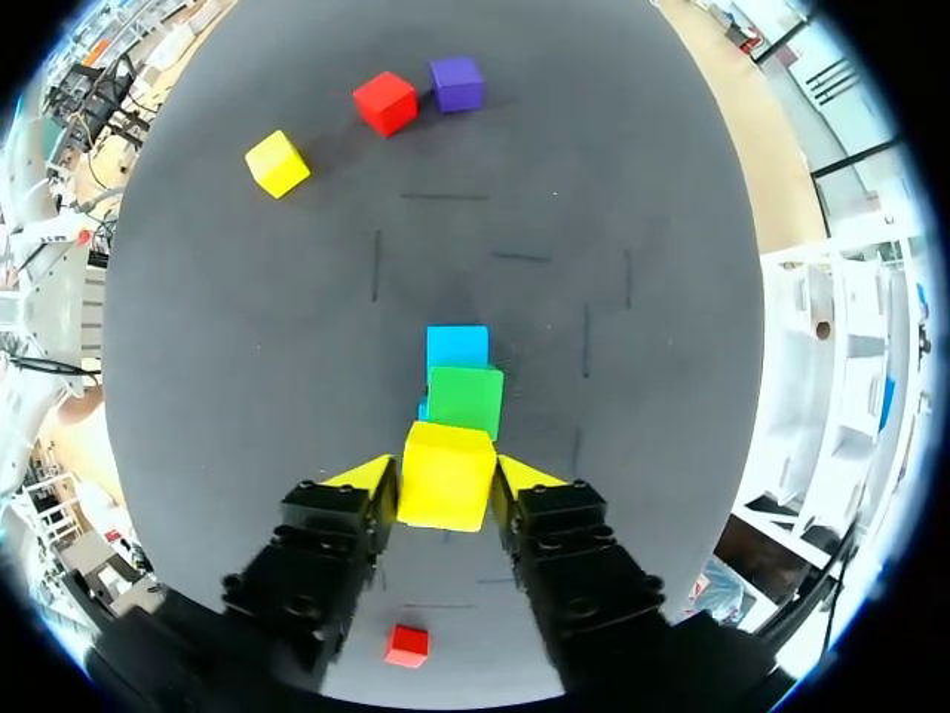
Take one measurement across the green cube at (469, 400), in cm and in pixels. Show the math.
Actual size ≈ 2.9 cm
Endpoints: (428, 396), (500, 404)
Apparent size = √((500 − 428)² + (404 − 396)²) = 72 px
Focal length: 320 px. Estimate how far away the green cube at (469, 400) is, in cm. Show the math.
Depth = focal length × actual size ÷ apparent size = 320 × 2.9 ÷ 72 = 12.9 cm
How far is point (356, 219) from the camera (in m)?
0.178
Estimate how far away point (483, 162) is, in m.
0.178
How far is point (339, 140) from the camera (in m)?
0.175
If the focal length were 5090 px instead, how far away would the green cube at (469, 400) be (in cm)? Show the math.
Depth = focal length × actual size ÷ apparent size = 5090 × 2.9 ÷ 72 = 205.0 cm
